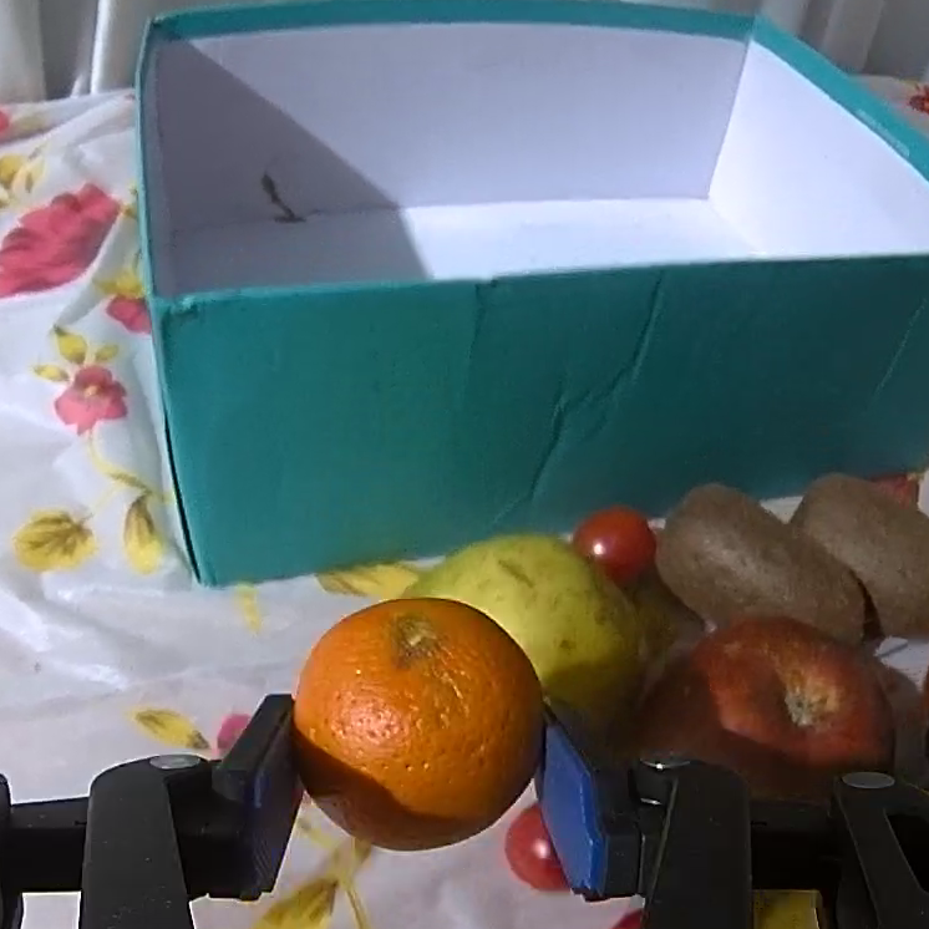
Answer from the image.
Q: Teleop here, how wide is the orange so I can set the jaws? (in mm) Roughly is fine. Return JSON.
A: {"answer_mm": 36}
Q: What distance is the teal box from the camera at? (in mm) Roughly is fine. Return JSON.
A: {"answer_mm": 238}
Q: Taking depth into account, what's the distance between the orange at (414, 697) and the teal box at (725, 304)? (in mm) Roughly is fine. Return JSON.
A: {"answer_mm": 161}
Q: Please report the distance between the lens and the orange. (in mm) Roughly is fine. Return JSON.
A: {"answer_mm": 125}
